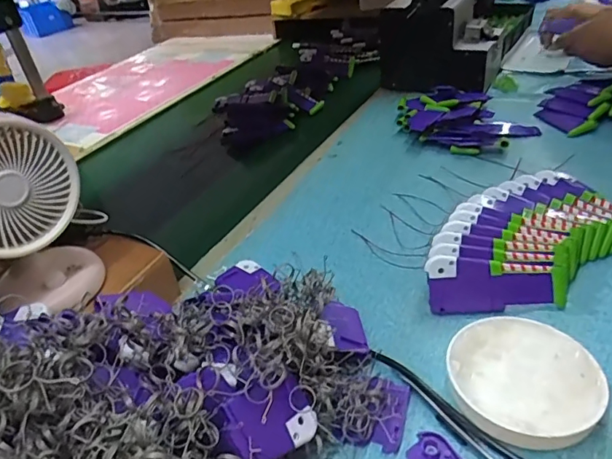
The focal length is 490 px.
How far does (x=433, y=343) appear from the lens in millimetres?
435

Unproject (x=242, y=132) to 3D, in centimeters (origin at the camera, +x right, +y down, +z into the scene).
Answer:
(-10.7, -16.5, 82.4)

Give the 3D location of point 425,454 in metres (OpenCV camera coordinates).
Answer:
(0.085, 0.159, 0.350)

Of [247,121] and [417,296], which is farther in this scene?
[247,121]

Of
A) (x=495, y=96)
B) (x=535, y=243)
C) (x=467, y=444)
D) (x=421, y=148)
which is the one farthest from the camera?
(x=495, y=96)

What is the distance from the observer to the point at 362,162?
708mm

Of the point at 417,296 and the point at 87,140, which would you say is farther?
the point at 87,140

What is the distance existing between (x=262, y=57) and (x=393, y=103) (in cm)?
50.5

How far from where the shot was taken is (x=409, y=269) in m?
0.500

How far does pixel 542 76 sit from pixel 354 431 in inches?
30.14

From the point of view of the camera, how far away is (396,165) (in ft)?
2.264

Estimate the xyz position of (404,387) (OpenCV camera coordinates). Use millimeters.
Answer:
(80, 127, 398)

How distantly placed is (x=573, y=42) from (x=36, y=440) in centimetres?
85.2

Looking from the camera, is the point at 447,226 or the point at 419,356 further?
the point at 447,226

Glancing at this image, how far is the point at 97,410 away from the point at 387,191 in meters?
0.446

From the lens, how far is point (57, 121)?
40.00 inches

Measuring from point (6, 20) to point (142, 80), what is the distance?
33.0cm

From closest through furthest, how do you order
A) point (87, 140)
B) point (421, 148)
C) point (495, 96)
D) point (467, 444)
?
point (467, 444), point (421, 148), point (495, 96), point (87, 140)

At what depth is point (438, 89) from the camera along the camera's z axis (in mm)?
808

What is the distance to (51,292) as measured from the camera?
1.356 ft

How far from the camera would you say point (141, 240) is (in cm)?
50.9

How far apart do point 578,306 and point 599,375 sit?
0.100 meters

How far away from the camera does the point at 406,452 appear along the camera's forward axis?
357mm
